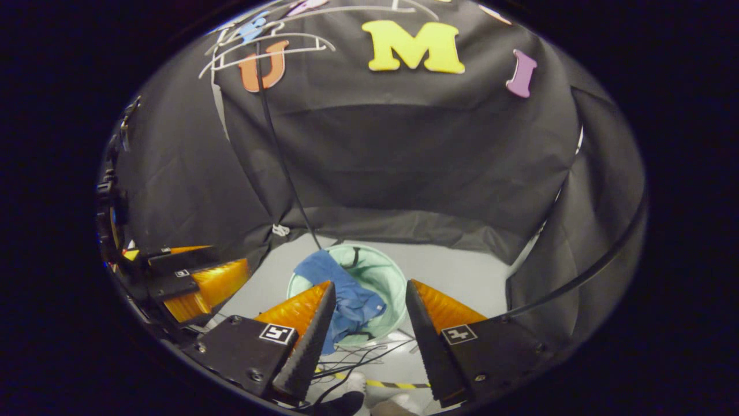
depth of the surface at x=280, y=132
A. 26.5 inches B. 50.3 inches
A
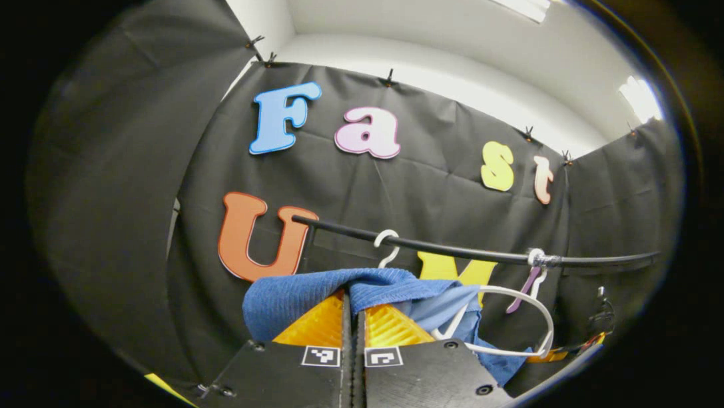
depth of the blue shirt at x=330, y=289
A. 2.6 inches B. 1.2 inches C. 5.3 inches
C
